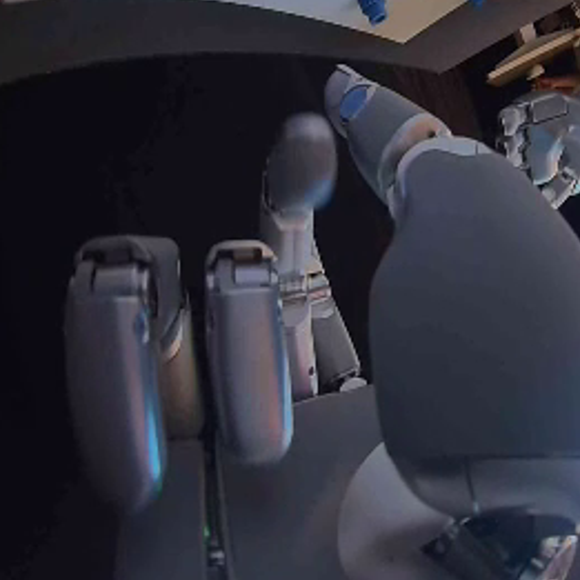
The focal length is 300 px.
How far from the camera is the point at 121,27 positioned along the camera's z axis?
141 mm

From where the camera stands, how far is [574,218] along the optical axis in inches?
69.70

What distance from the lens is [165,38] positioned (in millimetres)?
171

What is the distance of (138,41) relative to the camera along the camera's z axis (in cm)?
16.0
